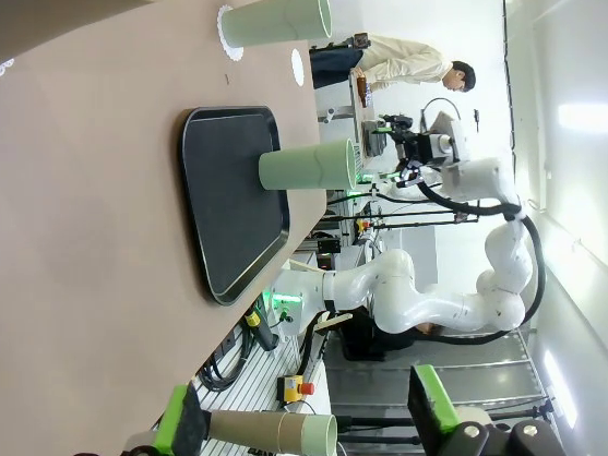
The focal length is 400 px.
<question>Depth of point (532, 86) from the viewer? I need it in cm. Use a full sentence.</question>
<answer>The picture puts point (532, 86) at a depth of 321.5 cm.</answer>
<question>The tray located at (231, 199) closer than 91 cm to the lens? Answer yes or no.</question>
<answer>yes</answer>
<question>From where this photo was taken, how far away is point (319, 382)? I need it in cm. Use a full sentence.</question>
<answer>The camera depth at point (319, 382) is 129.4 cm.</answer>
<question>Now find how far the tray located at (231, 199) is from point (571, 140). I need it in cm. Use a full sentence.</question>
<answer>The vector from point (571, 140) to the tray located at (231, 199) has a length of 327.4 cm.</answer>
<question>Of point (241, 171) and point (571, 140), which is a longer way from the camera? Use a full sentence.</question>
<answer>Out of point (241, 171) and point (571, 140), the one further from the camera is point (571, 140).</answer>
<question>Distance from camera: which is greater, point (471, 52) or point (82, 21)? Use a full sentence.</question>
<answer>Of point (471, 52) and point (82, 21), the one sitting further away is point (471, 52).</answer>
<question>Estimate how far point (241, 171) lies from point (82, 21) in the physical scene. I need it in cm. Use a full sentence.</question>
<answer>The actual distance between point (82, 21) and point (241, 171) is close to 45.6 cm.</answer>
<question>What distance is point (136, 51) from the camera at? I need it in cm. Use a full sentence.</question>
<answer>From the lens, point (136, 51) is about 36.0 cm away.</answer>
